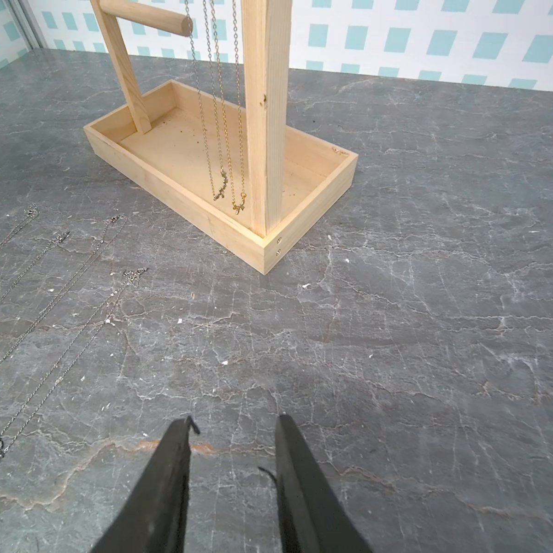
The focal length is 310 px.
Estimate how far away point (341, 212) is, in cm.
32.7
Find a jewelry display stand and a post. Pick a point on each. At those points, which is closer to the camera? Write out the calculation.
Jewelry display stand: at (147, 139), depth: about 43.8 cm
Post: at (270, 70), depth: about 18.2 cm
Comparison: 18.2 < 43.8
Answer: post
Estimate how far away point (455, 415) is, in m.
0.208
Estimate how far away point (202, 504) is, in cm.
19.1
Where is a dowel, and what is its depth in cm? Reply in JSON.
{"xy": [172, 21], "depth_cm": 28.3}
